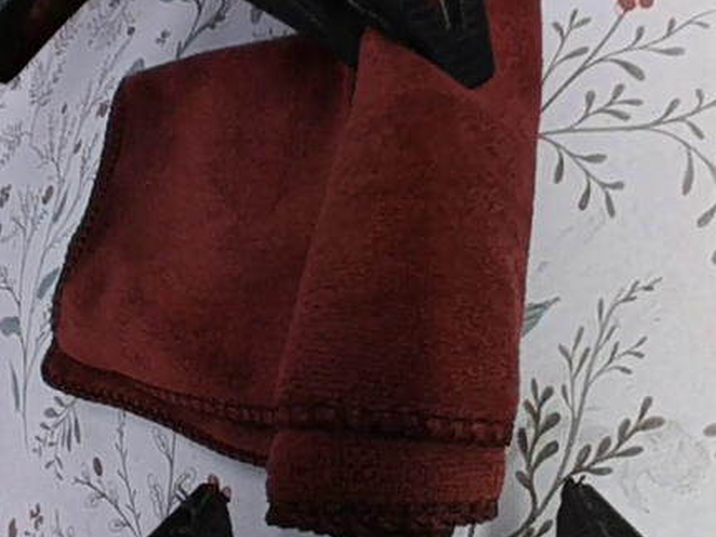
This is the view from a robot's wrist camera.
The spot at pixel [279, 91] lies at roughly 193 mm from the camera.
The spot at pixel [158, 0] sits 282 mm from the camera.
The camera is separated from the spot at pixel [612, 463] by 123 mm.
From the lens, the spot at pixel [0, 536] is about 226 mm away.
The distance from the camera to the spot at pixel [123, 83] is 228 mm.
